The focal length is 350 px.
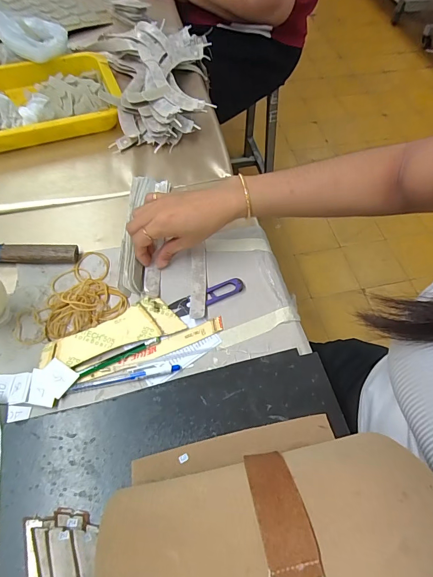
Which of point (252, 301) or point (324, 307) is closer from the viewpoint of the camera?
point (252, 301)

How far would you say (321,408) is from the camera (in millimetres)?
323

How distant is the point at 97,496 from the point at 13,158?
0.511 meters

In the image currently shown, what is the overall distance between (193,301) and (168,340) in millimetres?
55

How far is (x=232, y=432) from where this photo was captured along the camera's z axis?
0.309m

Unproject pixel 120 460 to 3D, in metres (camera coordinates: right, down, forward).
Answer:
(-0.082, 0.148, 0.296)

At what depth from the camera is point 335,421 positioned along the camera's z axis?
317mm

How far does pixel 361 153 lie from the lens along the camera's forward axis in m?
0.379

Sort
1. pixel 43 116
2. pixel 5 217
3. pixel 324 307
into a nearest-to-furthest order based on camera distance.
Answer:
1. pixel 5 217
2. pixel 43 116
3. pixel 324 307

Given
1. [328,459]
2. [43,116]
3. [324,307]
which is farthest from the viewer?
[324,307]

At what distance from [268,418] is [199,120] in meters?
0.485

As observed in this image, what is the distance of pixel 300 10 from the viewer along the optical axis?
88.7 cm

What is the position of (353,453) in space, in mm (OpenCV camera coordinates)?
(83, 100, 210)

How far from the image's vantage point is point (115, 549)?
168 millimetres

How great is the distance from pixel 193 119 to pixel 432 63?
2.258 m

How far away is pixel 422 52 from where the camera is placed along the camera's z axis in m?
2.148

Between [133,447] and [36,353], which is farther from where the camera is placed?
[36,353]

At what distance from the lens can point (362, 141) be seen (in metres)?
1.808

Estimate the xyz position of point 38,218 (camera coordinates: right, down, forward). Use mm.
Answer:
(-253, -100, 487)

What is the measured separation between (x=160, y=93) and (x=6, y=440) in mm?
521

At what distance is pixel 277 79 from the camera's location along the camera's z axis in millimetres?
998

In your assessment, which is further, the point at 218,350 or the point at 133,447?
the point at 218,350

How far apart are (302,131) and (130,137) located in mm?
1476
